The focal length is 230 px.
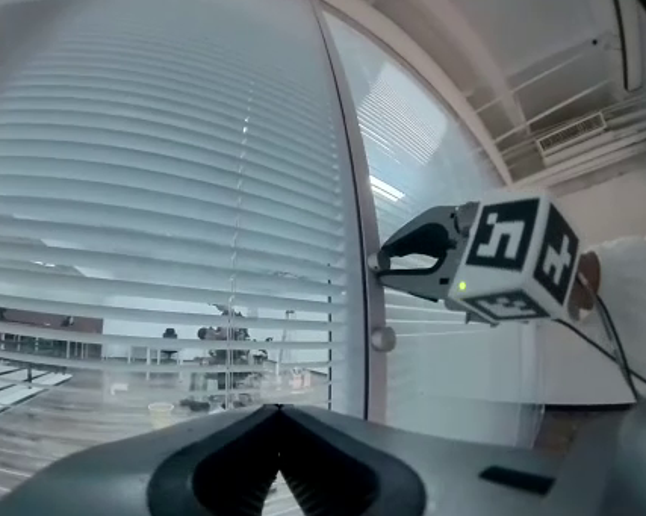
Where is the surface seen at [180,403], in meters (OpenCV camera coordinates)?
(-0.123, 0.129, 0.151)

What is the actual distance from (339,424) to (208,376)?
6.18 inches

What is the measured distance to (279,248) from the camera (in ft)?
0.86

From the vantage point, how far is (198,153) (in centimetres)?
23.5

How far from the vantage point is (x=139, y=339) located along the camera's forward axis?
148 mm

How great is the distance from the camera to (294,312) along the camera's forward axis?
0.25 metres

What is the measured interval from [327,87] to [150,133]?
1.239 feet

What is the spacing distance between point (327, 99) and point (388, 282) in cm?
37.9

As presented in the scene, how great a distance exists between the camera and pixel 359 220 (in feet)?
1.09

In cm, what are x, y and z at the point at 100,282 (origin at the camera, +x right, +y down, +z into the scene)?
(-19.1, 1.5, 14.0)

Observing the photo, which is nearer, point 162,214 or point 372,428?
point 372,428

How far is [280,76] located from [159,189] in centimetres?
33.4

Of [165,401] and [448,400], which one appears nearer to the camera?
[165,401]

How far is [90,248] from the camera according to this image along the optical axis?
0.461ft

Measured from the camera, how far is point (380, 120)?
0.54m

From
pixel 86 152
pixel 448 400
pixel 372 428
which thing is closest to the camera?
pixel 372 428

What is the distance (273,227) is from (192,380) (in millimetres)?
188

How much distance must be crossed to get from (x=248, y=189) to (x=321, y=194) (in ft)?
0.36

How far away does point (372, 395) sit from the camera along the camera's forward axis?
259 mm

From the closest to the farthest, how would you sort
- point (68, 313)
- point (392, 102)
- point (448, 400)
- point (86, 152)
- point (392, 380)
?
point (68, 313) → point (86, 152) → point (392, 380) → point (448, 400) → point (392, 102)

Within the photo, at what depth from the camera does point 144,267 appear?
0.552 feet

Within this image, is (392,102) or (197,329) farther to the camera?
(392,102)

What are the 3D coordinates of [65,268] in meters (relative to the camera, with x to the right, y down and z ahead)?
(-0.221, 0.001, 0.123)
